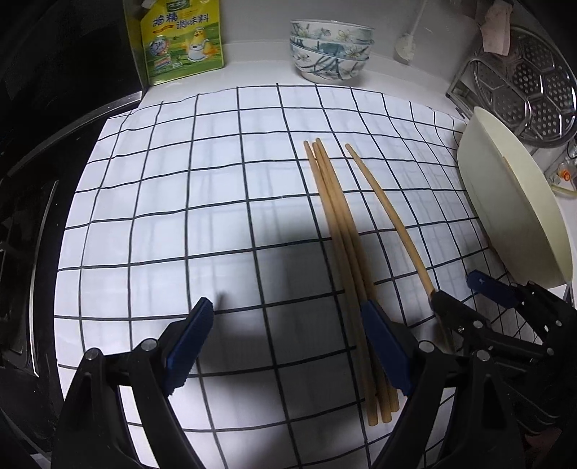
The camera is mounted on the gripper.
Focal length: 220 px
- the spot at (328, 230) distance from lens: 15.9 cm
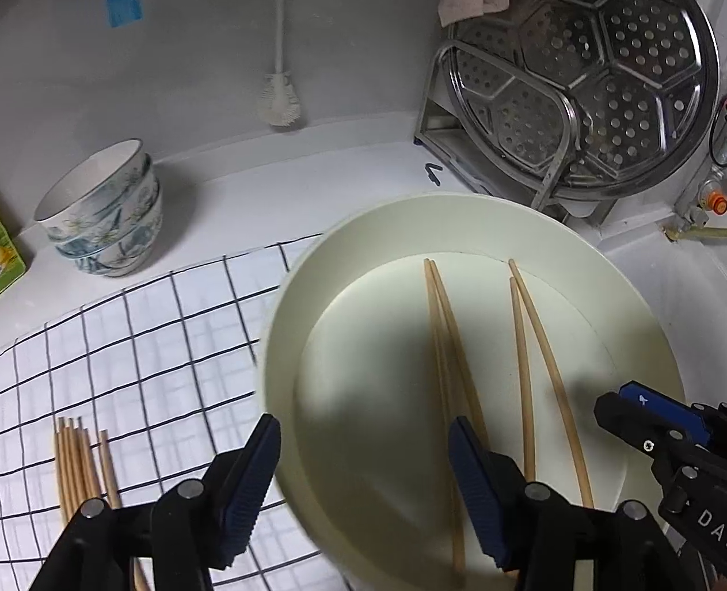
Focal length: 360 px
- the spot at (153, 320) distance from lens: 24.9 cm
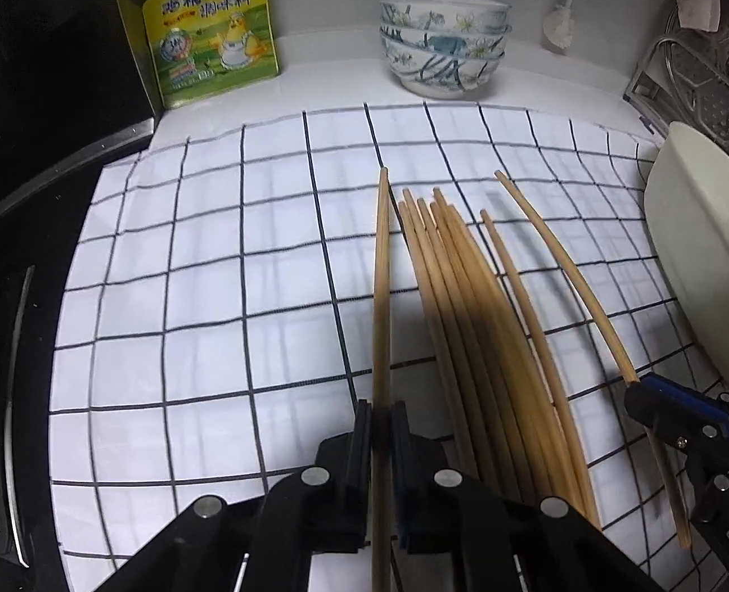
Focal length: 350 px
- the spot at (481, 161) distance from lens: 23.4 cm
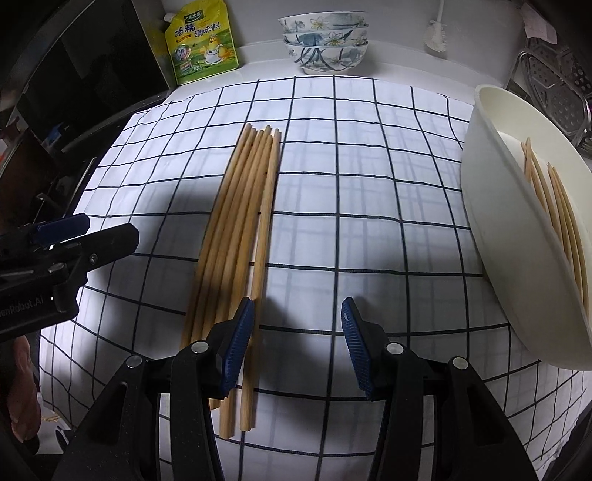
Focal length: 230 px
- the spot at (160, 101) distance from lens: 28.8 cm
